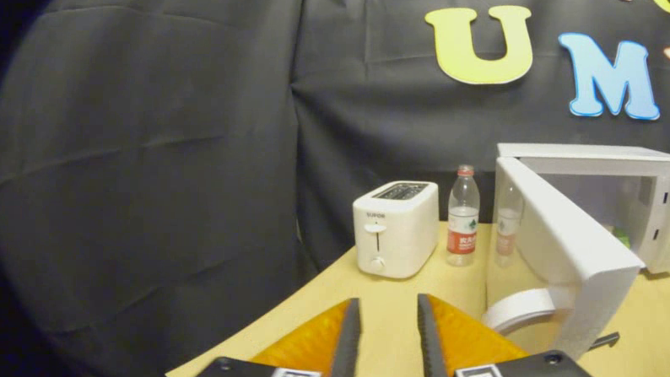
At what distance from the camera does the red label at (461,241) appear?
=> 510 mm or so.
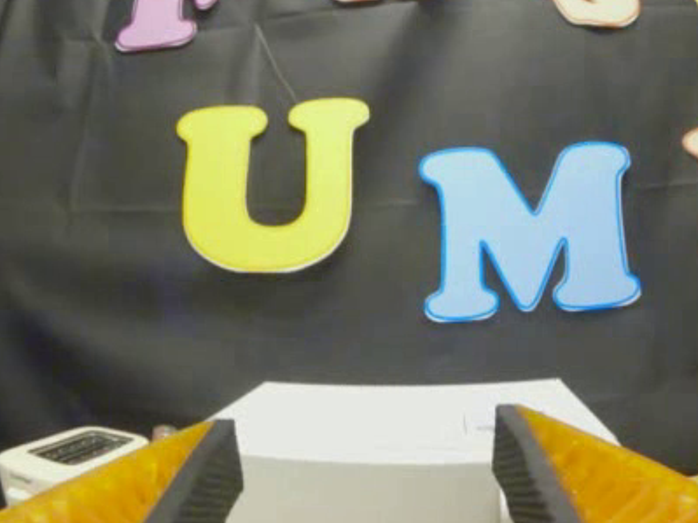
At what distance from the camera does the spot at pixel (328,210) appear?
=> 927 mm or so.
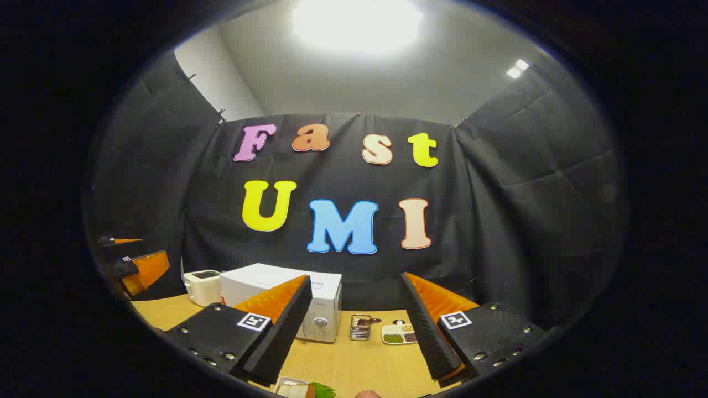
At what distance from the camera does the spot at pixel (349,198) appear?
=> 935 mm or so.
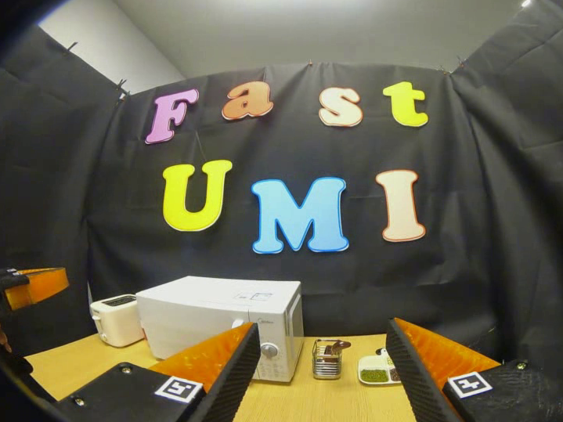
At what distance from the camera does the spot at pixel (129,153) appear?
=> 1079 mm or so.
